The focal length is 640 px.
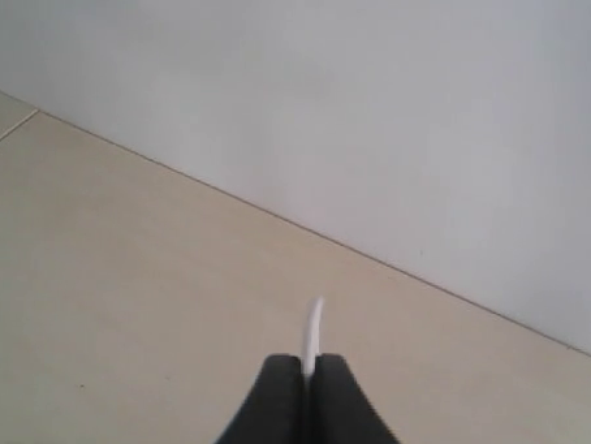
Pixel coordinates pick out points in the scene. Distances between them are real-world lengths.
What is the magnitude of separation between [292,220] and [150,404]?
25.7 cm

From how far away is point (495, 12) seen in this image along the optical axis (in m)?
0.41

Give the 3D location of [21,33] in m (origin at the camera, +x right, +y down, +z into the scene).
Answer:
(-0.335, -0.231, 0.796)

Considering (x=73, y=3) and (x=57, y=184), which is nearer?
(x=73, y=3)

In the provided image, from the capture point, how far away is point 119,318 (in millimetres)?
686

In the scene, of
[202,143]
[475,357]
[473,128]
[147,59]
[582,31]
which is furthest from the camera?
[202,143]

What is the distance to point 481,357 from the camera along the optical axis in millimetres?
620

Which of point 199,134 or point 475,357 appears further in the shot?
point 199,134

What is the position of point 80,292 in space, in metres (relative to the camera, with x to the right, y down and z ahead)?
(-0.237, 0.078, 0.713)

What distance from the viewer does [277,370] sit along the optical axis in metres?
0.11

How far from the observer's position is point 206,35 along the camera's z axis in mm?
597

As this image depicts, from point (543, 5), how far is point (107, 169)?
0.60m

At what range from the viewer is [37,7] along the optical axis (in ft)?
2.40

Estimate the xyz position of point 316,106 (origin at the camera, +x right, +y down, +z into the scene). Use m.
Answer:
(0.019, -0.104, 0.578)

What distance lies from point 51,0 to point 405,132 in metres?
0.43

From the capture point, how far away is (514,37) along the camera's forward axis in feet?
1.37

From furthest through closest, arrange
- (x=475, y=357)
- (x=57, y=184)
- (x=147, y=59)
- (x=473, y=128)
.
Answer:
1. (x=57, y=184)
2. (x=147, y=59)
3. (x=475, y=357)
4. (x=473, y=128)

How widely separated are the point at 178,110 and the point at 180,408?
1.047 ft

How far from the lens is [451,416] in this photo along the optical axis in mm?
586

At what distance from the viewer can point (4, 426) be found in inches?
24.35

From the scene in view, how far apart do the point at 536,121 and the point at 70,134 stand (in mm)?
645

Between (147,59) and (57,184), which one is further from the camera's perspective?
(57,184)

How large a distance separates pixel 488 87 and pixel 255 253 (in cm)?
35.0
